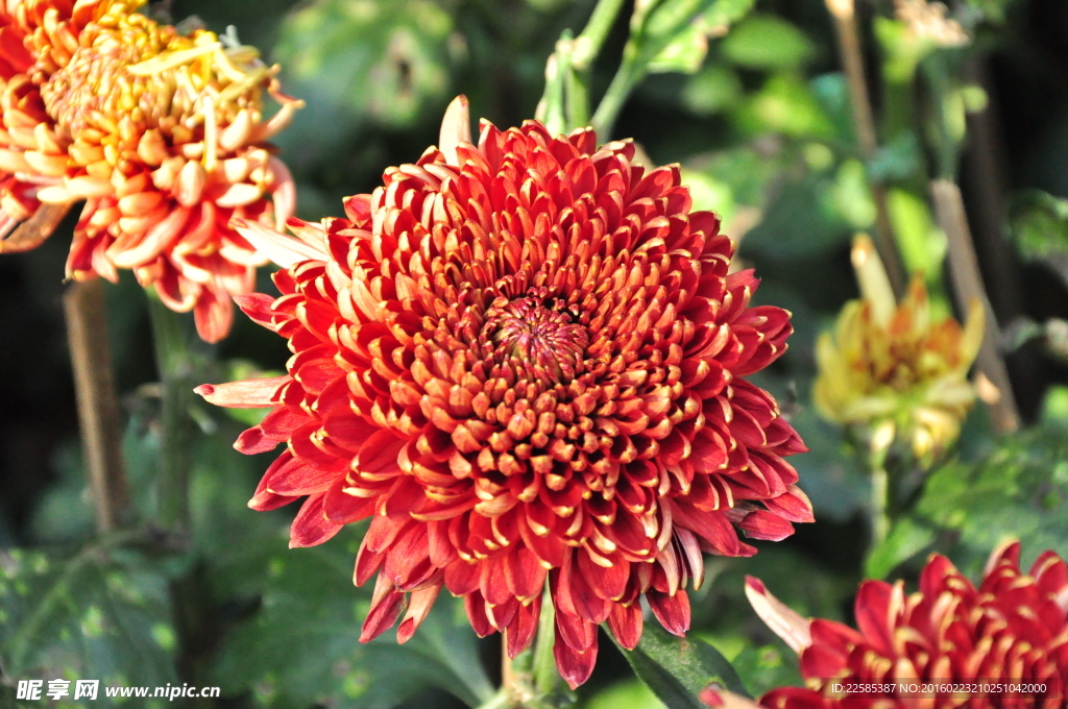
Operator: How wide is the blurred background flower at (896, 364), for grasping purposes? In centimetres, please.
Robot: 4 cm
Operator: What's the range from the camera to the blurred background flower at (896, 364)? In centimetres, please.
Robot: 25 cm
